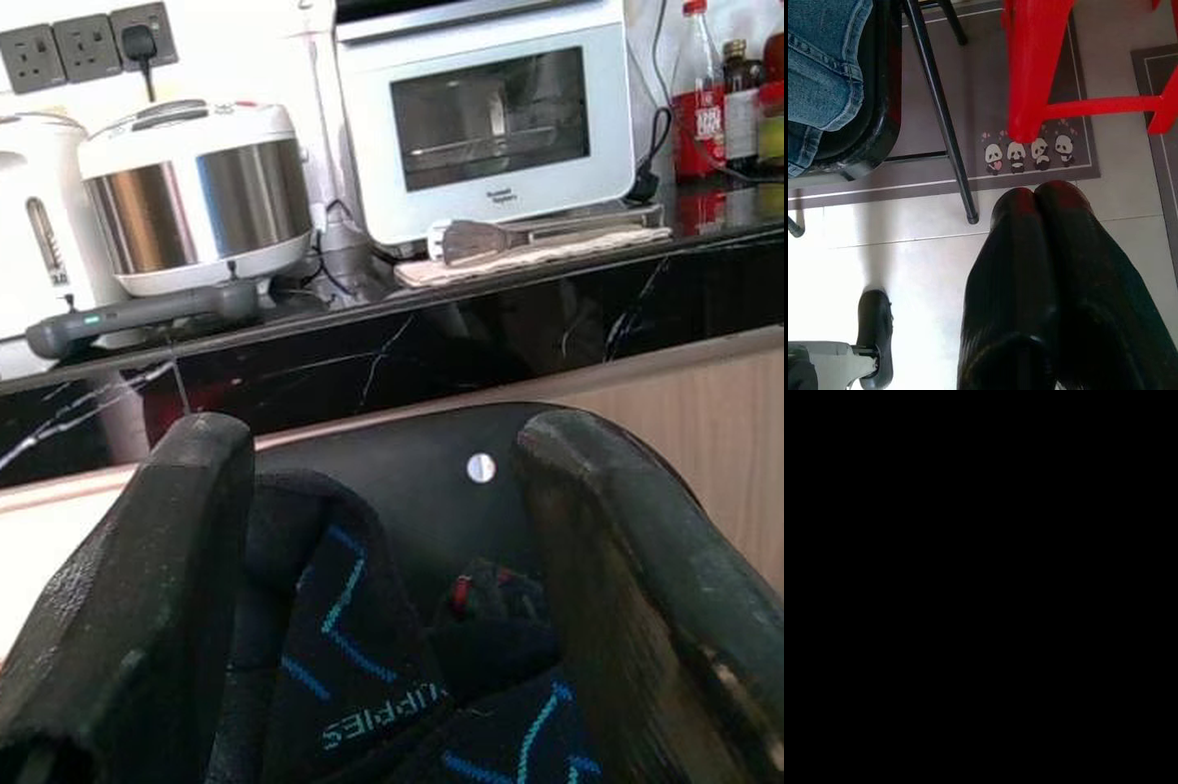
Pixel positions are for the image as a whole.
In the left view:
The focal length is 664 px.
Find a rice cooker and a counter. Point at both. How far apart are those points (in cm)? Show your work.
Rice cooker: at (198, 195), depth ≈ 63.6 cm
Counter: at (358, 350), depth ≈ 52.6 cm
Gap across the image ≈ 21.8 cm
Depth gap = 63.6 - 52.6 = 11.0 cm
Straight-line distance = √(gap across the image² + depth gap²) = √(21.8² + 11.0²) = 24.4 cm
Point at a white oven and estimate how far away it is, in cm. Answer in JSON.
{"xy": [488, 115], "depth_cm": 69.3}
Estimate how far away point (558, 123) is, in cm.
69.9
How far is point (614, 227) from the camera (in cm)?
58.3
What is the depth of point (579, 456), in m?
0.08
